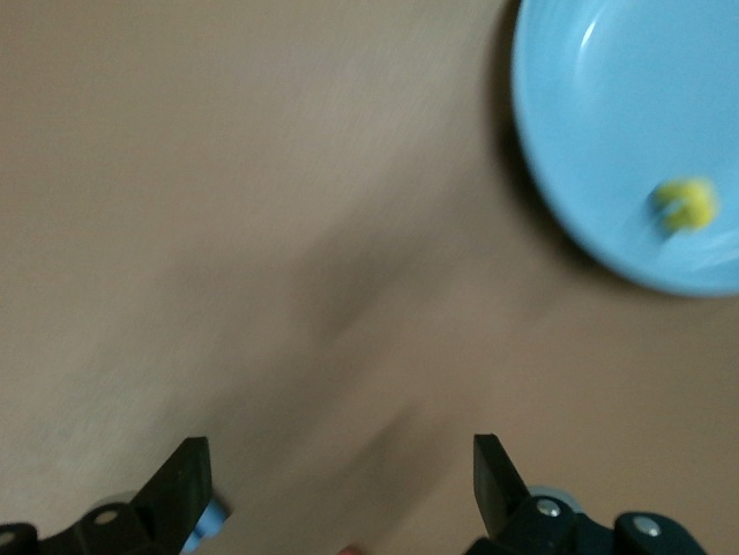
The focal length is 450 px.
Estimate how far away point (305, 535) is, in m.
0.233
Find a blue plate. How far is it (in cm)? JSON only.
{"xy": [622, 128], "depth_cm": 21.2}
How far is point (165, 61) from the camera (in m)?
0.196
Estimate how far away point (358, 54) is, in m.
0.201
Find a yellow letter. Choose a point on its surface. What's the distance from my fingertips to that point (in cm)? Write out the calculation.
Where the fingertips would meet: pixel (342, 442), depth ≈ 16.4 cm
Yellow letter: pixel (684, 201), depth ≈ 20.0 cm
Ahead = object depth - fingertip depth = 20.0 - 16.4 = 3.6 cm
Right of the fingertips ≈ 15.2 cm
Down from the fingertips ≈ -9.5 cm
Total distance = √(ahead² + right² + down²) = √(3.6² + 15.2² + (-9.5)²) = 18.3 cm
